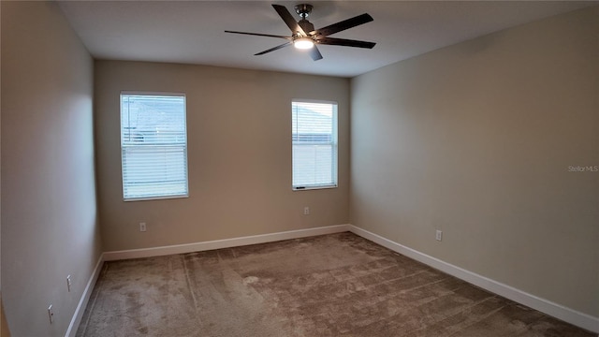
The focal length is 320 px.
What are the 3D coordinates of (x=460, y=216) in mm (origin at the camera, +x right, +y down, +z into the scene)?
(1742, 520, 3424)

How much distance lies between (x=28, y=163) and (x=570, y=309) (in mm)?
3955

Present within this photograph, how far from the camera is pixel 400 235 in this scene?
4234 mm

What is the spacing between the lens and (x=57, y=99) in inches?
90.6

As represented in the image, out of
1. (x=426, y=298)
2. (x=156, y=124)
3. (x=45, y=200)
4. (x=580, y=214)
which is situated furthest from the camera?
(x=156, y=124)

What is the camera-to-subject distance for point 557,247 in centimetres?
264

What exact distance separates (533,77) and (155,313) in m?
3.86

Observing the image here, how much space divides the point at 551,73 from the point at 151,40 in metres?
3.64

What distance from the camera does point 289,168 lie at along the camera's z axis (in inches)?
190

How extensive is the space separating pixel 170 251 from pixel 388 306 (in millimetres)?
2856

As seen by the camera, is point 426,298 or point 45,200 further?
point 426,298

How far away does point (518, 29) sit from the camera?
2824mm

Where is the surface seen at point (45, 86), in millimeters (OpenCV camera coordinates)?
(-1642, -529, 2051)

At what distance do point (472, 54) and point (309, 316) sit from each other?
297 cm

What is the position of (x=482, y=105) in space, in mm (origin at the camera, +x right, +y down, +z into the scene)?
(1818, -628, 3154)

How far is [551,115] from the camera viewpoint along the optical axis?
2.64m

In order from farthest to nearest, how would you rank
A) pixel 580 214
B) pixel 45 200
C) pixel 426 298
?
pixel 426 298 → pixel 580 214 → pixel 45 200

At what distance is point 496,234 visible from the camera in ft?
10.1

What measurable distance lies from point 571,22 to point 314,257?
11.1 ft

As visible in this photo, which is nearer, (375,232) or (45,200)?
(45,200)

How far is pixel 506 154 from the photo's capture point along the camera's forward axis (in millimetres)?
2967

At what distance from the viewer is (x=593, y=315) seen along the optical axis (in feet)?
8.00

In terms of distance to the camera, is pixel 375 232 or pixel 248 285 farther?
pixel 375 232
